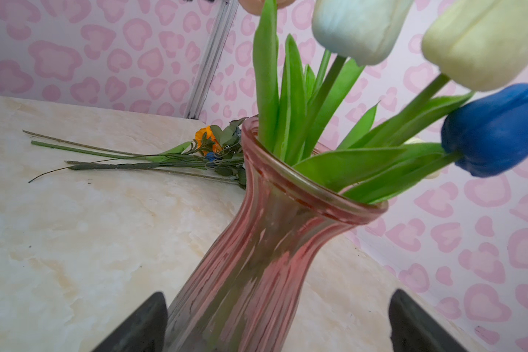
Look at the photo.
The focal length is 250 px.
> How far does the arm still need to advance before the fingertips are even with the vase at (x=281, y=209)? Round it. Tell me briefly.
Looks like 4cm.
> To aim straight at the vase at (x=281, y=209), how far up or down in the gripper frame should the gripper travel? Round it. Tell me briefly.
Roughly 1cm up.
